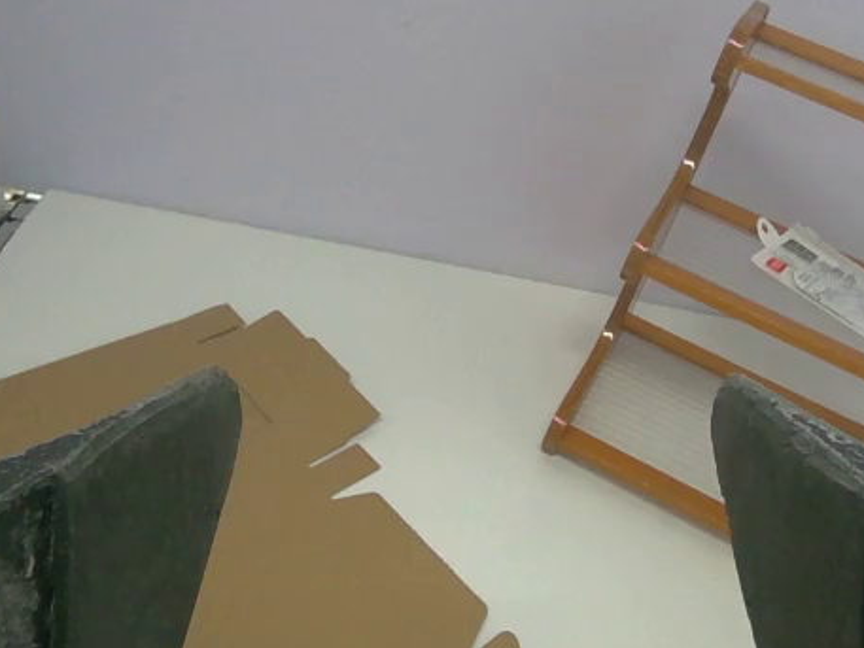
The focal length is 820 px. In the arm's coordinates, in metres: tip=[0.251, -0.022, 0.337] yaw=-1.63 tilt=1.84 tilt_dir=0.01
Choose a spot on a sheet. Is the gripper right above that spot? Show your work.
Sheet: pixel (312, 571)
Going straight down, the gripper lands: below the image
Gap right in the image ≈ -0.020 m
Gap up in the image ≈ 0.182 m
Image right, in the arm's axes = (cos(yaw), sin(yaw)) = (cos(-1.63), sin(-1.63)) = (-0.059, -0.998)
Image up, in the arm's axes = (-sin(yaw), cos(yaw)) = (0.998, -0.059)
Move = gap right × image right + gap up × image up = -0.020 × (-0.059, -0.998) + 0.182 × (0.998, -0.059) = (0.183, 0.009) m
New position = tip + move = (0.251, -0.022) + (0.183, 0.009) = (0.434, -0.013) m
Length of the move = √(0.183² + 0.009²) = 0.183 m
Lined up (within 0.02 m)? 0.183 ≥ 0.02, so no
